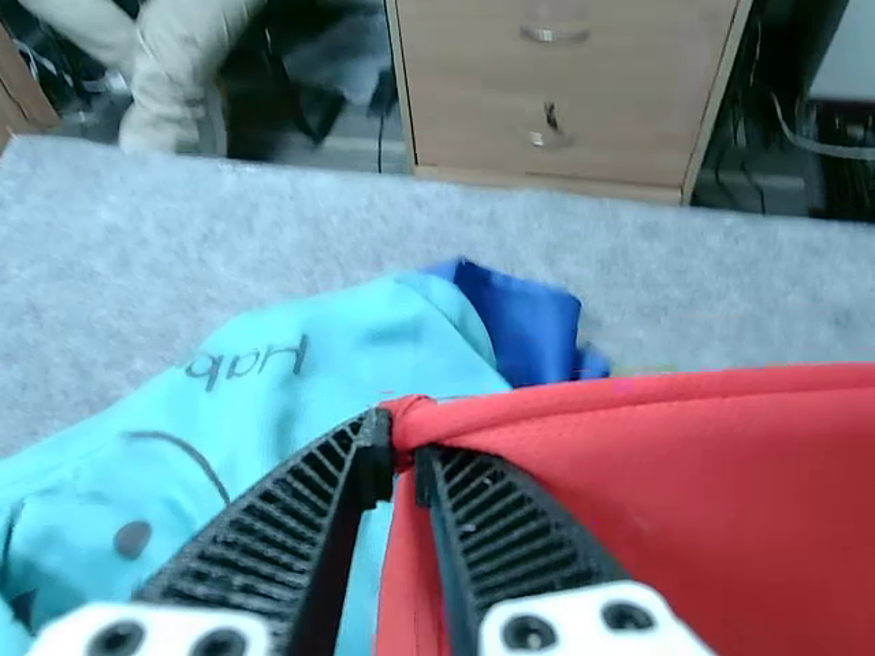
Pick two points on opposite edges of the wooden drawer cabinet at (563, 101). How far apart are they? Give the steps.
Physical size: about 44.8 cm
Edges: (409, 101), (710, 101)
Apparent size = 710 - 409 = 301 px
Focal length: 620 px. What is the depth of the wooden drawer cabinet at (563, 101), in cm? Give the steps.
Distance from the camera = focal length * physical size / apparent size = 620 * 44.8 / 301 = 92.3 cm
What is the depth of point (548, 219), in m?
0.388
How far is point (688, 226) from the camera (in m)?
0.364
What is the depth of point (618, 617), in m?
0.075
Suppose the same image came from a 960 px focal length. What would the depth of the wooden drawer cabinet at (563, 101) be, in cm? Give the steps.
Distance from the camera = focal length * physical size / apparent size = 960 * 44.8 / 301 = 142.9 cm
